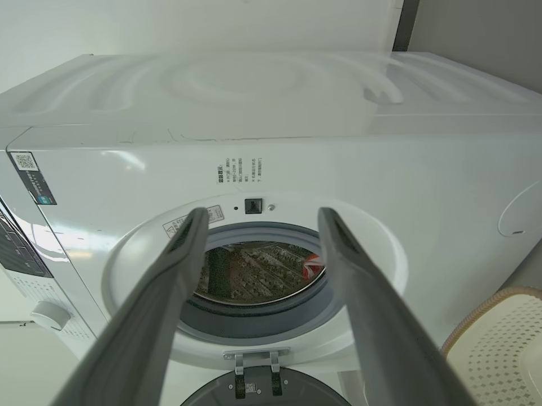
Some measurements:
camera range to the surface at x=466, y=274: 47.2 cm
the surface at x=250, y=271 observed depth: 82.8 cm
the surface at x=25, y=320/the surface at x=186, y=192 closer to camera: The surface at x=186, y=192
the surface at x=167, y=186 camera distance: 29.5 cm
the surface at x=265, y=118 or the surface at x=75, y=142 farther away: The surface at x=265, y=118
